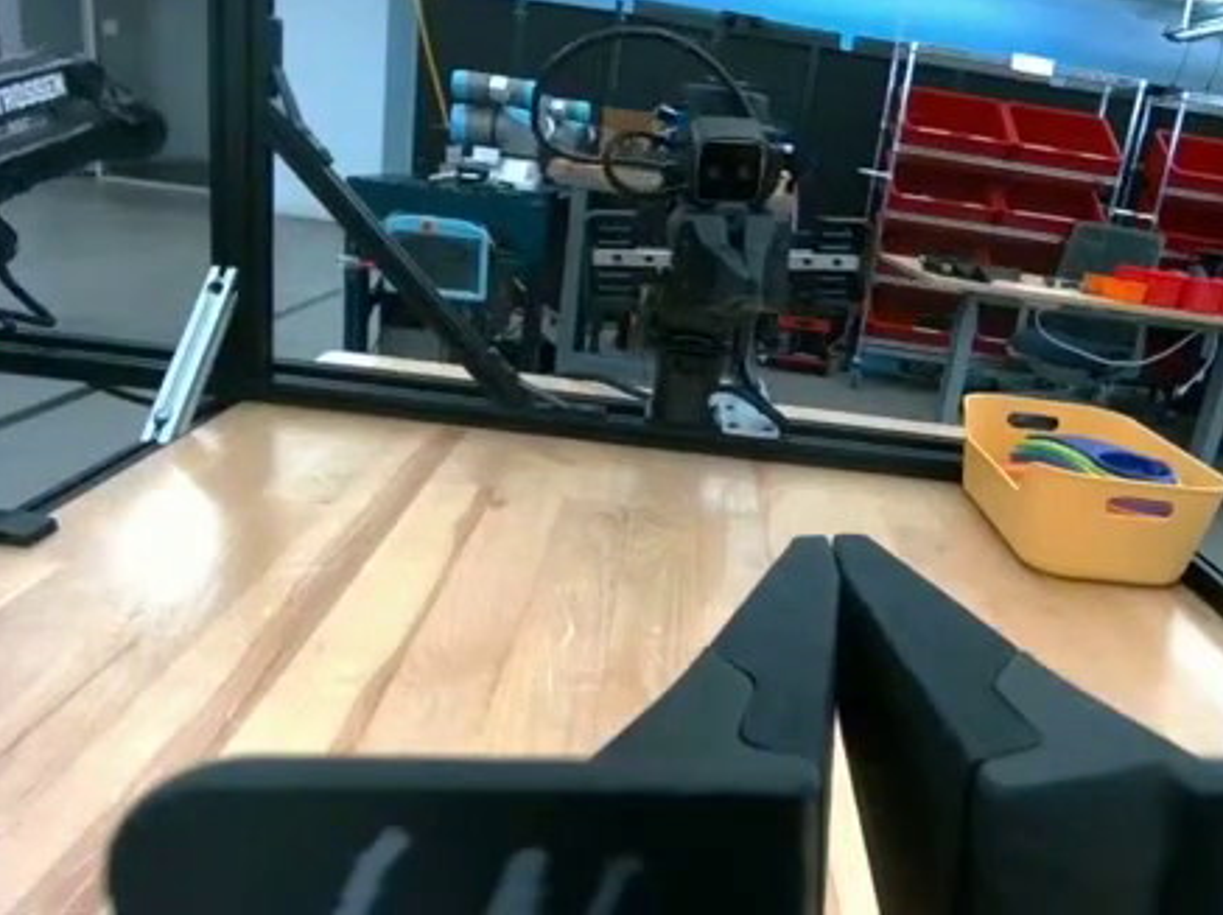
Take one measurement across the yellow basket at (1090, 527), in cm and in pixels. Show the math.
Actual size ≈ 18.3 cm
Edges: (964, 475), (1216, 511)
Size in pixels = sqrt((1216 - 964)^2 + (511 - 475)^2) = 255 px
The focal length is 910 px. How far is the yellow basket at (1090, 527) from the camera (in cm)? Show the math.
Depth = focal length * actual size / size in pixels = 910 * 18.3 / 255 = 65.3 cm
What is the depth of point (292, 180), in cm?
69.9
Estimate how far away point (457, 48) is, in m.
3.959
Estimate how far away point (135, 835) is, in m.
0.036
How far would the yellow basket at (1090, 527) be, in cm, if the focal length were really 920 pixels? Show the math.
Depth = focal length * actual size / size in pixels = 920 * 18.3 / 255 = 66.0 cm
